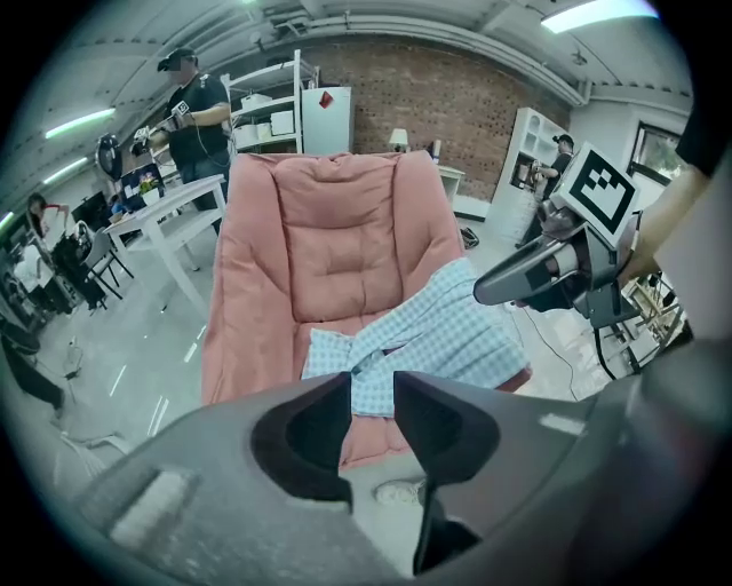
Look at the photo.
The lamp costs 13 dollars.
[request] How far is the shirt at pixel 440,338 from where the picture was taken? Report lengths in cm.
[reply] I'd estimate 36.2 centimeters.
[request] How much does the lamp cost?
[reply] The lamp costs 13 dollars.
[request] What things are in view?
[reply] Pink armchair, checkered cloth, grippers, people, tables, shelves, lamp.
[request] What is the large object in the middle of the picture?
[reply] It is a pink padded armchair.
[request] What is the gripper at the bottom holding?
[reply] It does not appear to be holding anything, as its jaws are open.
